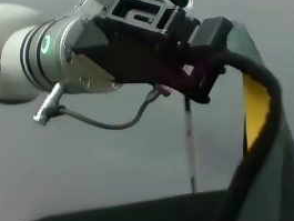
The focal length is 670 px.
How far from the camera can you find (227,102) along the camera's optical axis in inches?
30.81

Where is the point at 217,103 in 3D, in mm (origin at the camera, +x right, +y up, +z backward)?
(83, 8, -782)

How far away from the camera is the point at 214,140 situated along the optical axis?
2.629ft

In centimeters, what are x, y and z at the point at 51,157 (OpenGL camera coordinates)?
(-11.2, -5.5, -80.6)

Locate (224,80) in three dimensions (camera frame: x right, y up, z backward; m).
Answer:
(0.090, 0.035, -0.776)

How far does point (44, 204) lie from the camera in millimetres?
824

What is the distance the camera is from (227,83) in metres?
0.774

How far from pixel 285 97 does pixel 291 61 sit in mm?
44

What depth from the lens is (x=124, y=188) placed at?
82.3cm

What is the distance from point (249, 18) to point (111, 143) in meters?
0.220

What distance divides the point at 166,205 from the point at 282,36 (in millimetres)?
240

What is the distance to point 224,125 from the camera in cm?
79.4

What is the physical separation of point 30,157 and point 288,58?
12.75 inches

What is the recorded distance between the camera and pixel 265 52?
762 millimetres

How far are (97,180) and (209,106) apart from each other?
0.163 meters

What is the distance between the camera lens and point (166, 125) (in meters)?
0.795

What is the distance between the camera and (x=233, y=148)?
2.643 ft
